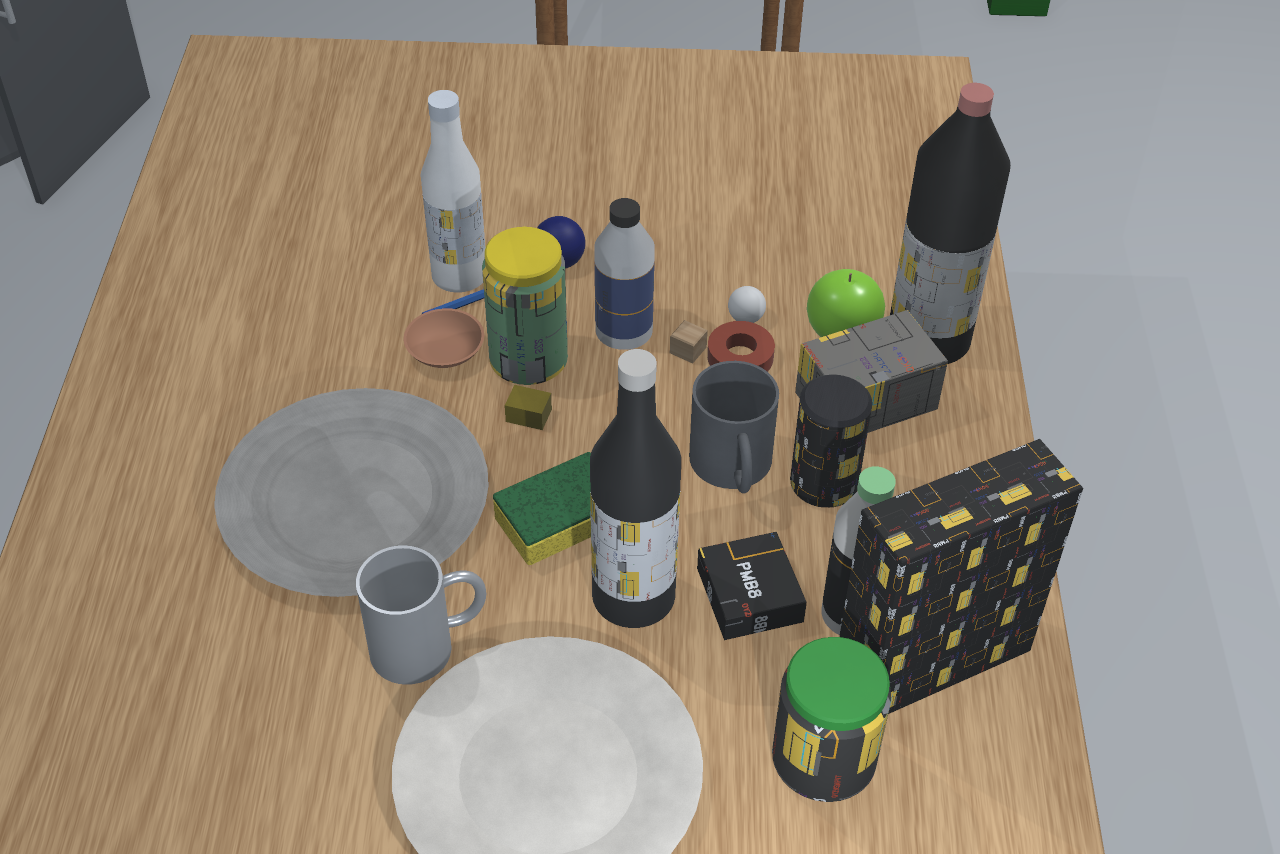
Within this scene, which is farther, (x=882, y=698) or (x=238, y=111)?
(x=238, y=111)

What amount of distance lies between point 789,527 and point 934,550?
312mm

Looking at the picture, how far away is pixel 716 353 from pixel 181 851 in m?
0.708

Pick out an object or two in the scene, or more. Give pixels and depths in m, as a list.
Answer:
- can [830, 440]: 1.507 m
- cube [688, 341]: 1.692 m

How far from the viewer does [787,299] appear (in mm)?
1776

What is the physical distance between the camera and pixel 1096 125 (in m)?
2.972

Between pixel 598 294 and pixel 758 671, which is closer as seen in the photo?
pixel 758 671

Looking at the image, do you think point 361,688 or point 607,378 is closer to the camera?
point 361,688

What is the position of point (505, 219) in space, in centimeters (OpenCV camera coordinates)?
(-15.0, -23.2, 185.8)

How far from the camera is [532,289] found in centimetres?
158.7

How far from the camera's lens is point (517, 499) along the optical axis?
1539 millimetres

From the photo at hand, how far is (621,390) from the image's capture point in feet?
4.268

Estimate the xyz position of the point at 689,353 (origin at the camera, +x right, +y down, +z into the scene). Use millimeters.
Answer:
(51, -75, 1700)

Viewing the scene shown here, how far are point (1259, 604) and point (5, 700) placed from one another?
1.623 m

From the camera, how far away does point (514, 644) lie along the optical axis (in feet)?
4.765

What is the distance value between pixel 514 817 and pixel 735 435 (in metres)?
0.409

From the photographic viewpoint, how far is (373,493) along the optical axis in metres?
1.583

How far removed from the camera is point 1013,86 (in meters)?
3.047
